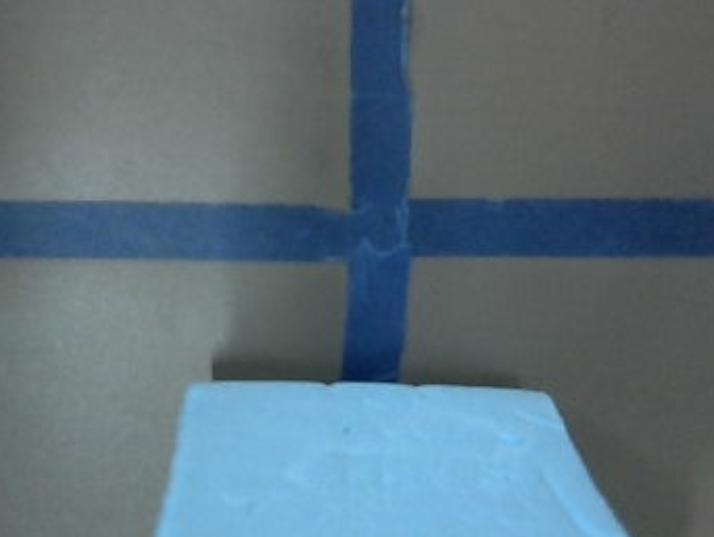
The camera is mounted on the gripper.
### How far off is the surface at column 381, row 452 from whoever took this picture in cm? Just the number.
13.9

### How long would a straight line from the surface at column 449, row 53 to the surface at column 577, row 111 be in cm? Just the number.
2.2

### What's the z-distance of the surface at column 276, row 483 from the camera in cm? Just the number.
12.9

### what's the real distance the surface at column 207, row 343 to the surface at column 276, row 483
Answer in cm. Just the number.
4.5

### Depth of the surface at column 449, row 53 from the viewer in cm? Just the number.
15.4

### How far are the surface at column 381, row 452 and the surface at column 566, row 448 from each other in cm? Just the number.
2.8

